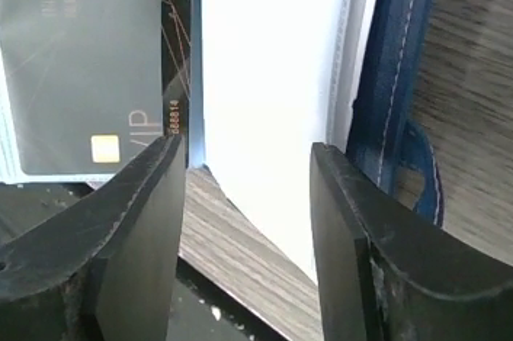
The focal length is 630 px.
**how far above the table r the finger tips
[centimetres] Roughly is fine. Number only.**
5

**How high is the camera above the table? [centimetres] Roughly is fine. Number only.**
16

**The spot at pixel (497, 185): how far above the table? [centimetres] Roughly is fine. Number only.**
0

